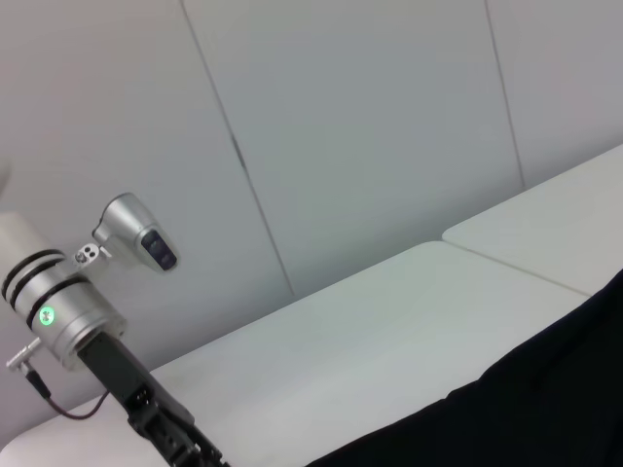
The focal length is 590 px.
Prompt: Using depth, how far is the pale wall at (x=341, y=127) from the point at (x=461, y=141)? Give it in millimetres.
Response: ~188 millimetres

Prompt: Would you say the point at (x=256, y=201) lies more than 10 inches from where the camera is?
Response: yep

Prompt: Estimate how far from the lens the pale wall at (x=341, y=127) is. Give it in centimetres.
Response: Somewhere near 81.1 centimetres.

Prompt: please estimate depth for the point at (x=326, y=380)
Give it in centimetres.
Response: 58.8 centimetres, roughly.

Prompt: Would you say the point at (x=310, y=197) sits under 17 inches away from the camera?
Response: nope

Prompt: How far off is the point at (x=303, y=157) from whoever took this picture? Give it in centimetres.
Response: The camera is 80.8 centimetres from the point at (x=303, y=157).

